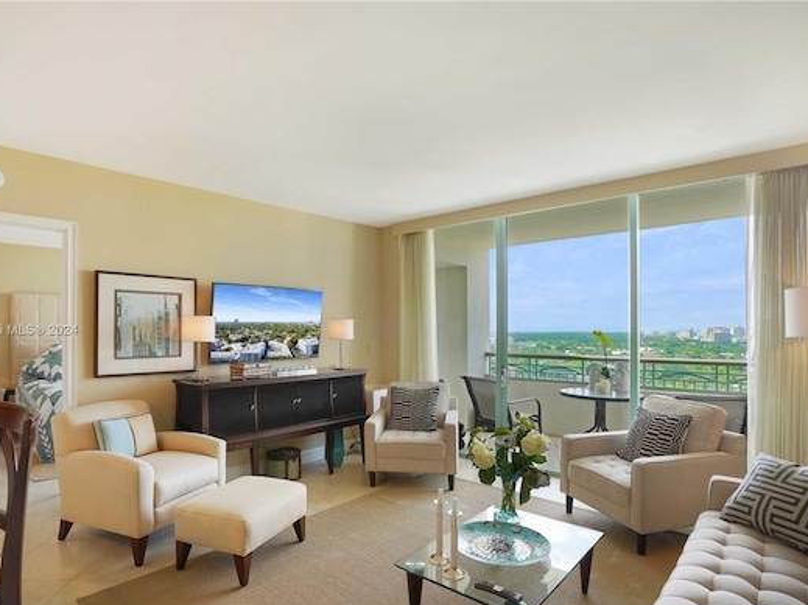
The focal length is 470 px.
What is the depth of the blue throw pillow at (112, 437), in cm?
310.7
